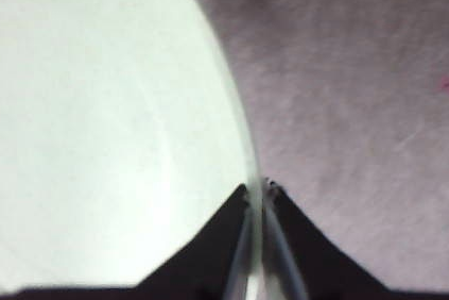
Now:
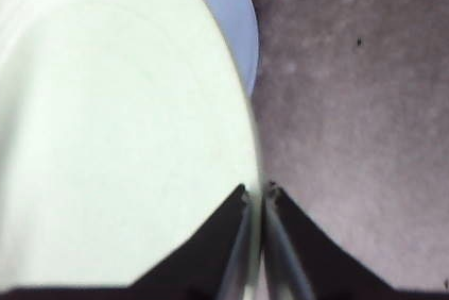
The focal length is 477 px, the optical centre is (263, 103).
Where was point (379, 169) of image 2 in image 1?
hidden
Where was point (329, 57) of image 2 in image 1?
hidden
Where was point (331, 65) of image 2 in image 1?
hidden
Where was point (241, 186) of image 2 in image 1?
on the gripper
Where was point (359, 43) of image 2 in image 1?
hidden
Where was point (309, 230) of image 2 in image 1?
on the gripper
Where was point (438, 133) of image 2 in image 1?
[295, 121]
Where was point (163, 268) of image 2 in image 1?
on the gripper
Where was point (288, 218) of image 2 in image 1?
on the gripper
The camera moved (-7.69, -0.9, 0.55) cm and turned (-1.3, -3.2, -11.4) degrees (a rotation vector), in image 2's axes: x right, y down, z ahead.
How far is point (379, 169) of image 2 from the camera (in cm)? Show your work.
Same point in image 1: hidden, so can't triangulate
Estimated depth ≈ 32.9 cm
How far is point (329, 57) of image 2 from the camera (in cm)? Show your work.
Same point in image 1: hidden, so can't triangulate
Estimated depth ≈ 35.0 cm
